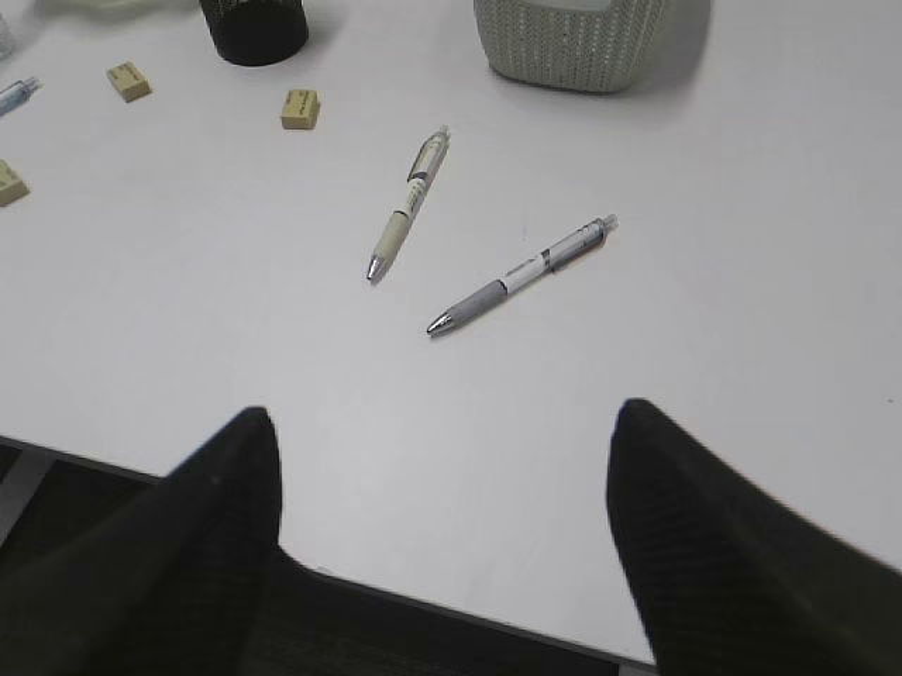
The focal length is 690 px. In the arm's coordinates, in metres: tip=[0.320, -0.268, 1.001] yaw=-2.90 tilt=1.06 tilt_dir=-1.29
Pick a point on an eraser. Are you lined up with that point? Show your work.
Eraser: pixel (302, 102)
Where the gripper would land if lowered straight down: (475, 671)
Error right in the image ≈ -0.112 m
Error up in the image ≈ 0.373 m
Image right, in the arm's axes = (cos(yaw), sin(yaw)) = (cos(-2.90), sin(-2.90)) = (-0.971, -0.239)
Image up, in the arm's axes = (-sin(yaw), cos(yaw)) = (0.239, -0.971)
Move = error right · image right + error up · image up = -0.112 · (-0.971, -0.239) + 0.373 · (0.239, -0.971) = (0.198, -0.335) m
New position = tip + move = (0.320, -0.268) + (0.198, -0.335) = (0.518, -0.603) m
Length of the move = √(0.198² + (-0.335)²) = 0.389 m
Lined up (within 0.02 m)? 0.389 ≥ 0.02, so no
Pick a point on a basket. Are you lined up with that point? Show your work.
Basket: pixel (587, 49)
Where the gripper would land if lowered straight down: (475, 671)
Error right in the image ≈ 0.091 m
Error up in the image ≈ 0.373 m
Image right, in the arm's axes = (cos(yaw), sin(yaw)) = (cos(-2.90), sin(-2.90)) = (-0.971, -0.239)
Image up, in the arm's axes = (-sin(yaw), cos(yaw)) = (0.239, -0.971)
Move = error right · image right + error up · image up = 0.091 · (-0.971, -0.239) + 0.373 · (0.239, -0.971) = (0.001, -0.384) m
New position = tip + move = (0.320, -0.268) + (0.001, -0.384) = (0.321, -0.652) m
Length of the move = √(0.001² + (-0.384)²) = 0.384 m
Lined up (within 0.02 m)? 0.384 ≥ 0.02, so no
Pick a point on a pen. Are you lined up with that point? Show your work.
Pen: pixel (589, 235)
Where the gripper would land if lowered straight down: (475, 671)
Error right in the image ≈ 0.079 m
Error up in the image ≈ 0.235 m
Image right, in the arm's axes = (cos(yaw), sin(yaw)) = (cos(-2.90), sin(-2.90)) = (-0.971, -0.239)
Image up, in the arm's axes = (-sin(yaw), cos(yaw)) = (0.239, -0.971)
Move = error right · image right + error up · image up = 0.079 · (-0.971, -0.239) + 0.235 · (0.239, -0.971) = (-0.021, -0.247) m
New position = tip + move = (0.320, -0.268) + (-0.021, -0.247) = (0.299, -0.515) m
Length of the move = √((-0.021)² + (-0.247)²) = 0.248 m
Lined up (within 0.02 m)? 0.248 ≥ 0.02, so no
